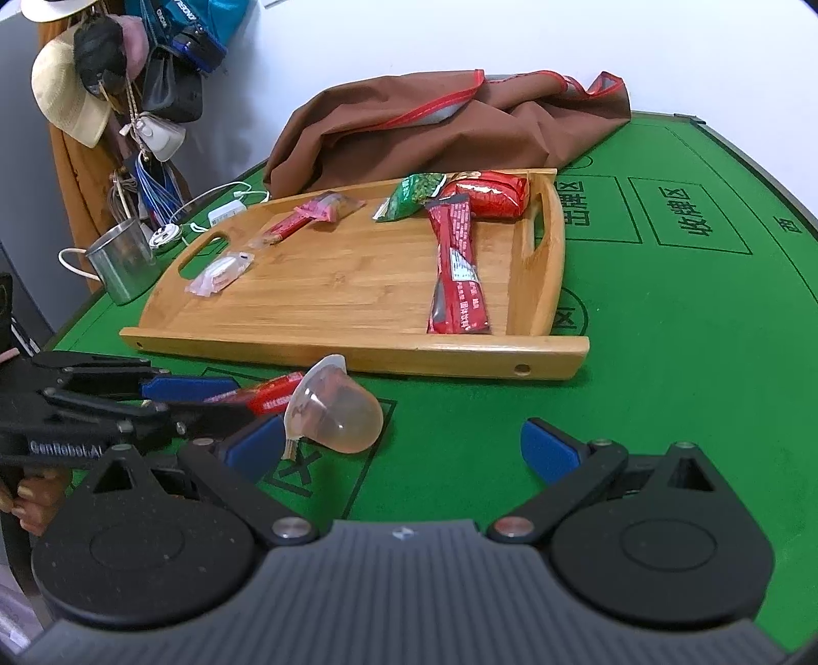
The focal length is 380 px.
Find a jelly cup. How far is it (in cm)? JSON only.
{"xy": [335, 412], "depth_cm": 16.4}
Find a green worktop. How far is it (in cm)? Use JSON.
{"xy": [664, 358], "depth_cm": 17.8}
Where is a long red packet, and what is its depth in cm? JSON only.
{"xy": [457, 265], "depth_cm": 23.4}
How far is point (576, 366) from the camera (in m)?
0.169
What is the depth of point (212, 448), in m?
0.095
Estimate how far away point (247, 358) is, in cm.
24.3
